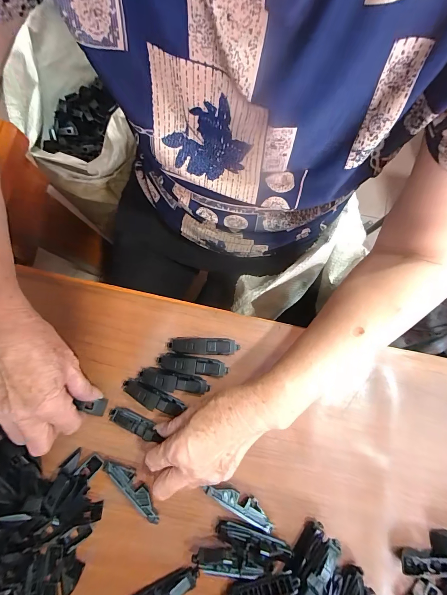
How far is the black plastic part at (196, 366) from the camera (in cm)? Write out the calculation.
Opposite edges: (156, 361), (228, 370)
Physical size ≈ 8.3 cm
Size in pixels = √((228 - 156)² + (370 - 361)²) = 73 px
Focal length ≈ 290 px
Distance from the camera = focal length × physical size / size in pixels = 290 × 8.3 / 73 = 33.0 cm
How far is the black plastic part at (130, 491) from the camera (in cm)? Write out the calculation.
Opposite edges: (105, 459), (158, 521)
Physical size ≈ 8.8 cm
Size in pixels = √((158 - 105)² + (521 - 459)²) = 82 px
Distance from the camera = focal length × physical size / size in pixels = 290 × 8.8 / 82 = 31.1 cm
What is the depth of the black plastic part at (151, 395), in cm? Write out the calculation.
Opposite edges: (122, 384), (183, 411)
Physical size ≈ 7.5 cm
Size in pixels = √((183 - 122)² + (411 - 384)²) = 67 px
Distance from the camera = focal length × physical size / size in pixels = 290 × 7.5 / 67 = 32.5 cm
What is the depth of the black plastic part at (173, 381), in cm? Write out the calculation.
Opposite edges: (137, 374), (209, 390)
Physical size ≈ 8.4 cm
Size in pixels = √((209 - 137)² + (390 - 374)²) = 74 px
Distance from the camera = focal length × physical size / size in pixels = 290 × 8.4 / 74 = 32.9 cm
